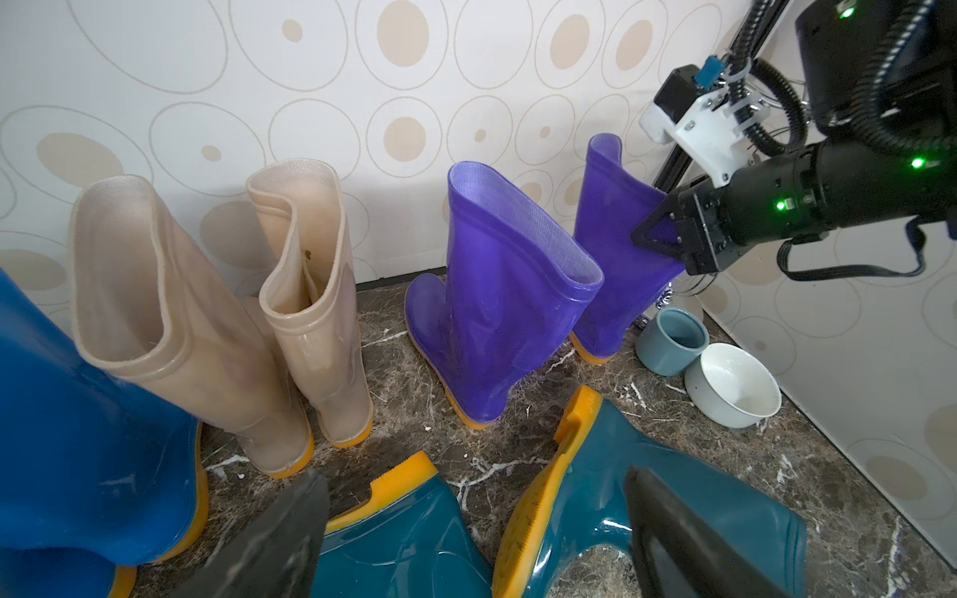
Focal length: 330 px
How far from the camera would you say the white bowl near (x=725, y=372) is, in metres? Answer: 0.519 metres.
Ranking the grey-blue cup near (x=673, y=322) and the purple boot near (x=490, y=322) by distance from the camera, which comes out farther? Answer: The grey-blue cup.
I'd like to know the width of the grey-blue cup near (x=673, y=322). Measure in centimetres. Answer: 10.1 centimetres.
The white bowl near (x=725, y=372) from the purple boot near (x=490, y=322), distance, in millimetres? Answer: 441 millimetres.
